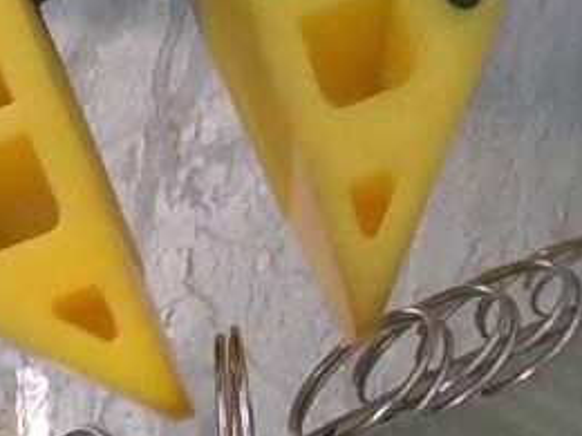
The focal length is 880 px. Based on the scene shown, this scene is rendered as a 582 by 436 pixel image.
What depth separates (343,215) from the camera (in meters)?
0.090

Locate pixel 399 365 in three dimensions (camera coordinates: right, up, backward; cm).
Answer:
(3.2, -4.4, -26.4)

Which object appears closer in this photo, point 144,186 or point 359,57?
point 359,57

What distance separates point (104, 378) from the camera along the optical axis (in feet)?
0.285

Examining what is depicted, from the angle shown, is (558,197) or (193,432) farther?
(558,197)

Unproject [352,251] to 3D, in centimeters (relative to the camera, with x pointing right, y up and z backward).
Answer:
(0.6, -0.3, -9.0)

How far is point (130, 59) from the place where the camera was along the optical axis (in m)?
0.338

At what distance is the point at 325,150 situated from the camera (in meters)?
0.089

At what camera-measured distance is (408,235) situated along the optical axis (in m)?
0.092

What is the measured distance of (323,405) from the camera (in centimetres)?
26.1

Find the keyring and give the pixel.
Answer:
(500, 325)

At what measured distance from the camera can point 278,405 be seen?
0.855ft

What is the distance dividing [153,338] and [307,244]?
26mm

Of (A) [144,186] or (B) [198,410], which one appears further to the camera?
(A) [144,186]

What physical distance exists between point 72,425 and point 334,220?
19.5cm

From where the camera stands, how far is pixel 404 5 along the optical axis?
8.9cm

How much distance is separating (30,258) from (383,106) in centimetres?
3.9

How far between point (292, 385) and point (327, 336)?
0.063ft
